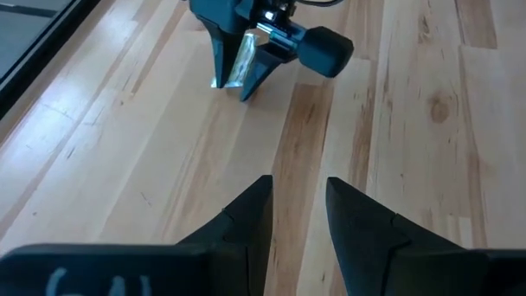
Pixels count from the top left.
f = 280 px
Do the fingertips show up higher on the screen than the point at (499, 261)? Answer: Yes
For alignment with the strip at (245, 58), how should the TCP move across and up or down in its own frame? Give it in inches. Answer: Left: 1.9in, up: 1.5in
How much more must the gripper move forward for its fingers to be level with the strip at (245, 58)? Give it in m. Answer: Roughly 0.232m
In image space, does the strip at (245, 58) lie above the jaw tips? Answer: Yes
